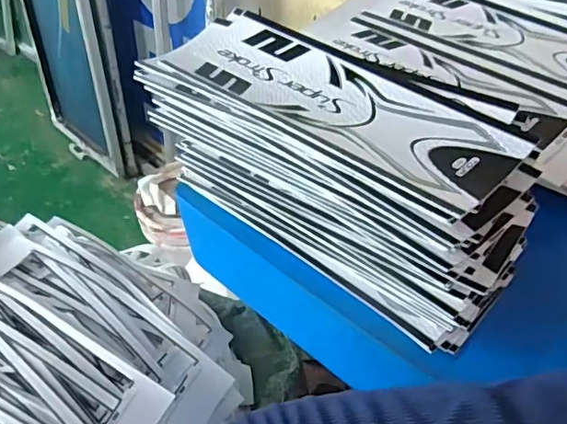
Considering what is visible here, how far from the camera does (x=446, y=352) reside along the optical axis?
1.202 feet

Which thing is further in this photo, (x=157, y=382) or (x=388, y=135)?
(x=157, y=382)

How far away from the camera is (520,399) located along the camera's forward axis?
0.709 ft

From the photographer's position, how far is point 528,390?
0.219 meters

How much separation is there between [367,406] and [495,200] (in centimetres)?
15.3

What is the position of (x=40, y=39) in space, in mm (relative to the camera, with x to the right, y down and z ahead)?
(-972, -689, 2178)

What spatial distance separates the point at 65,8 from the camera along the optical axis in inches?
77.88

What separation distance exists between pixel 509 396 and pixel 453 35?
1.544ft

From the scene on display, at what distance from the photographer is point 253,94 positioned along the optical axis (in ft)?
1.328

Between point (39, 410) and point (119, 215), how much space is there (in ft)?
5.074

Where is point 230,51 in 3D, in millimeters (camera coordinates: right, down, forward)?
(-43, -131, 449)

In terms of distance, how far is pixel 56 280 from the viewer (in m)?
0.709

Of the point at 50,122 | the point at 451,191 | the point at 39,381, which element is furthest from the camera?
the point at 50,122

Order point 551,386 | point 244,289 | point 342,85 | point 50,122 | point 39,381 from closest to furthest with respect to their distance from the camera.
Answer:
point 551,386 < point 342,85 < point 244,289 < point 39,381 < point 50,122

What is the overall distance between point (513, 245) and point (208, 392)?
1.494 feet

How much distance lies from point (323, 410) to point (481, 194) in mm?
151

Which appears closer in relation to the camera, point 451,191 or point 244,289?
point 451,191

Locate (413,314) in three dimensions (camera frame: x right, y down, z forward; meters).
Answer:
(0.092, 0.073, 0.382)

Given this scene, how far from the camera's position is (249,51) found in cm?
44.5

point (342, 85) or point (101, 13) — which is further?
point (101, 13)

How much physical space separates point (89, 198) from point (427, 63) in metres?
1.812

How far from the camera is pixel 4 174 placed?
2.288 m

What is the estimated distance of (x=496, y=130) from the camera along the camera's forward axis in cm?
35.1
